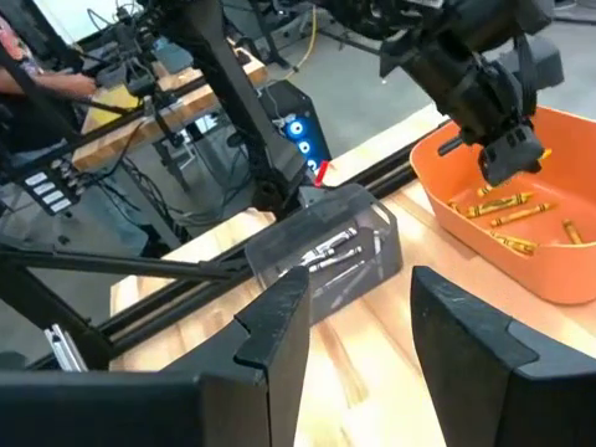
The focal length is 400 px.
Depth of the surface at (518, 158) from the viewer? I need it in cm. 34.7 centimetres
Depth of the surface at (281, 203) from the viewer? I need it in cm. 61.2 centimetres
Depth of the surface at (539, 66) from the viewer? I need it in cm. 36.2 centimetres
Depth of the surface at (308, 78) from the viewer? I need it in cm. 372.1 centimetres
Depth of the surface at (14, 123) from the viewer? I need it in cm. 170.0 centimetres
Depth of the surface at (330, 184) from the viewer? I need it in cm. 77.3 centimetres
